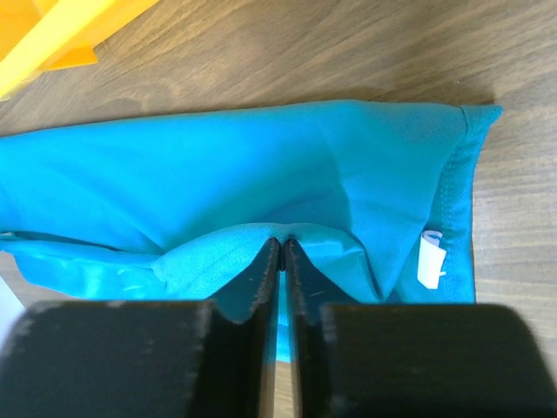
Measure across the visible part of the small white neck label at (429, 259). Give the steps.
Actual size ≈ 1.1 cm
Edges: (419, 259), (443, 261)
Size in pixels = √((443 − 419)² + (261 − 259)²) = 24 px
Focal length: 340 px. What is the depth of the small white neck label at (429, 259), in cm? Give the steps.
Depth = focal length × actual size ÷ size in pixels = 340 × 1.1 ÷ 24 = 15.6 cm
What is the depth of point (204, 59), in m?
0.190
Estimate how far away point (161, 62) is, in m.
0.207
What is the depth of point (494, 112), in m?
0.126
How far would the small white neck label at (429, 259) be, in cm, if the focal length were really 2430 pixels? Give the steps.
Depth = focal length × actual size ÷ size in pixels = 2430 × 1.1 ÷ 24 = 111.4 cm
